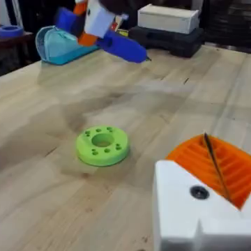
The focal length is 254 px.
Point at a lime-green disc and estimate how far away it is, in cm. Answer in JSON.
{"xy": [102, 145], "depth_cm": 43.3}
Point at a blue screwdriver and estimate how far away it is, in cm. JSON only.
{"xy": [121, 44], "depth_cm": 48.5}
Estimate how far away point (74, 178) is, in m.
0.379
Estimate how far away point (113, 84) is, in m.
0.642
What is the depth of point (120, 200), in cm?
34.9
